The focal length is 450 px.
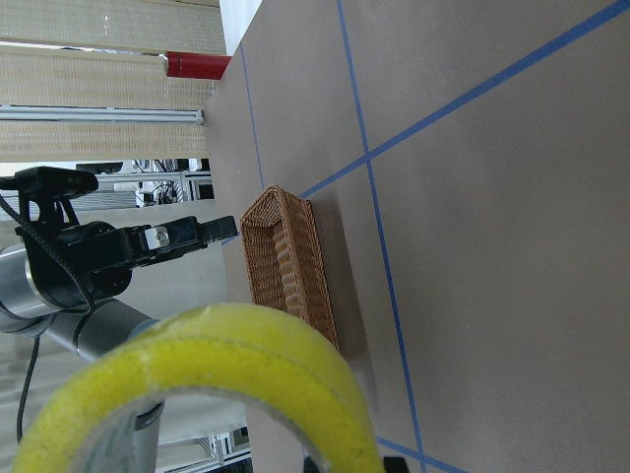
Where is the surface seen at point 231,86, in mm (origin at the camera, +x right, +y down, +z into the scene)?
(-202, -359, 1097)

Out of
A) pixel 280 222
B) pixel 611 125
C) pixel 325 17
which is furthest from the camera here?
pixel 280 222

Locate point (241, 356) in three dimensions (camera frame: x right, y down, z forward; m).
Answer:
(-0.018, 0.029, 0.108)

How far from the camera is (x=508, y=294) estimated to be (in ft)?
1.422

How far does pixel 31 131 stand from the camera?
157.2 centimetres

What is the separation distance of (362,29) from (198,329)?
571 millimetres

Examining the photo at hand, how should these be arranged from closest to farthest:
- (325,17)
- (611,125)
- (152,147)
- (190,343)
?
(190,343) → (611,125) → (325,17) → (152,147)

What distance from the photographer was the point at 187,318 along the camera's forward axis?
13.5 cm

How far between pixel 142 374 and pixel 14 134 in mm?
1787

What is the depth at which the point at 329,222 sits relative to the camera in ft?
2.406

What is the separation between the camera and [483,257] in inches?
17.96

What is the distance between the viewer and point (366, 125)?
615 millimetres

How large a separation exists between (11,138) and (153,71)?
0.537m

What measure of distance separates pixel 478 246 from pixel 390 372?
0.247 metres

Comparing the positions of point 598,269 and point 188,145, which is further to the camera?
point 188,145

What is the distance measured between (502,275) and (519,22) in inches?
9.00

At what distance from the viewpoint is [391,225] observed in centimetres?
58.7

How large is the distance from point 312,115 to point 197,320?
2.160ft

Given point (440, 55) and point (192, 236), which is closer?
point (192, 236)

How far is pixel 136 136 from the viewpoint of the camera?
1735 mm

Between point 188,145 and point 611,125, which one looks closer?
point 611,125

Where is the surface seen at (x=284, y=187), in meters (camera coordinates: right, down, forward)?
(-0.058, -0.091, 0.875)

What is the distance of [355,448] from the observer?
4.37 inches
